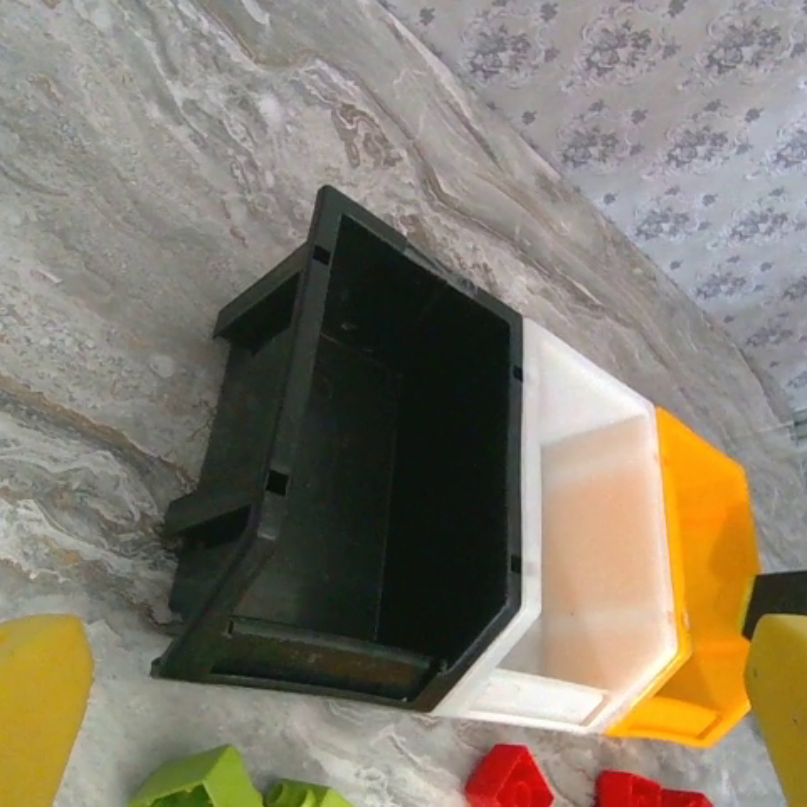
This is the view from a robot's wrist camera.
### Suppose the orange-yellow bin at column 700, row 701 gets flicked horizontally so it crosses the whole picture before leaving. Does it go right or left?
left

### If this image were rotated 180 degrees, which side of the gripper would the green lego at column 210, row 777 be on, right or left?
right

